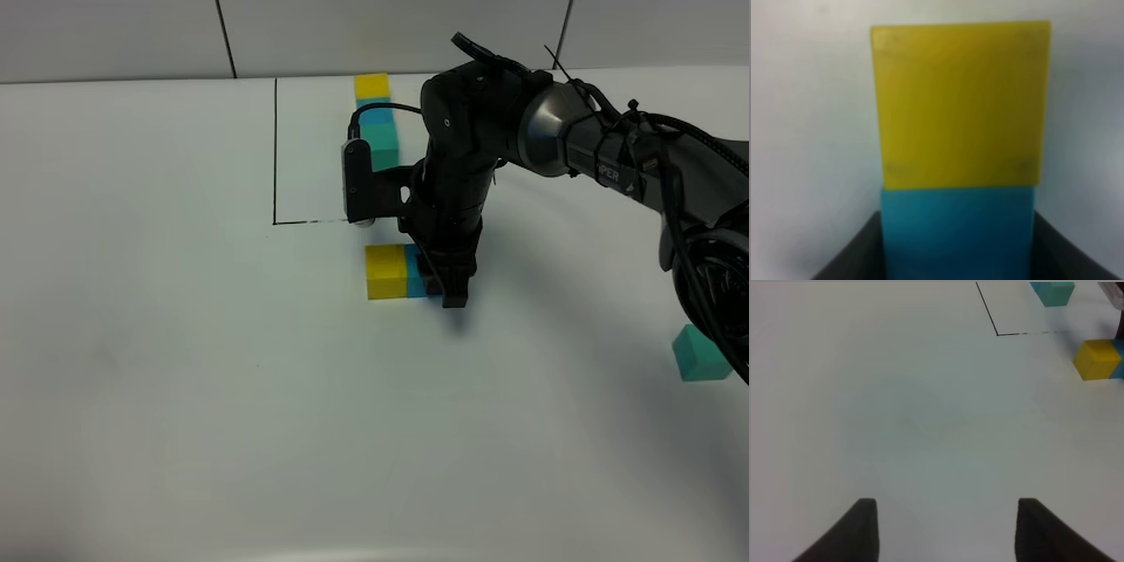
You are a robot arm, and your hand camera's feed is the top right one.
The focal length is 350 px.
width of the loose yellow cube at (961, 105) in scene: 4.3 cm
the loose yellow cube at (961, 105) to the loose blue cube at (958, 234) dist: 3.7 cm
